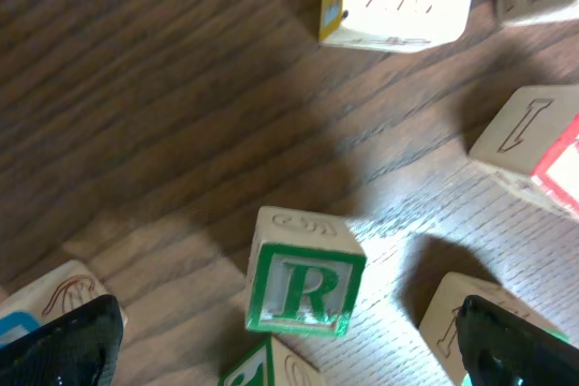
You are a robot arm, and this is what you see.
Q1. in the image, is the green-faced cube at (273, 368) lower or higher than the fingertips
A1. lower

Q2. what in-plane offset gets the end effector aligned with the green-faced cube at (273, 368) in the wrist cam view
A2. 0.3 centimeters to the left, then 3.2 centimeters down

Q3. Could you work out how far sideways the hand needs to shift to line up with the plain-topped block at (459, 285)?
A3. 6.4 centimeters to the right

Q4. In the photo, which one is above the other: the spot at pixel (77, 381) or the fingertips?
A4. the fingertips

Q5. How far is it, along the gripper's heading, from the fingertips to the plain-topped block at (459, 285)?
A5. 2.9 centimeters

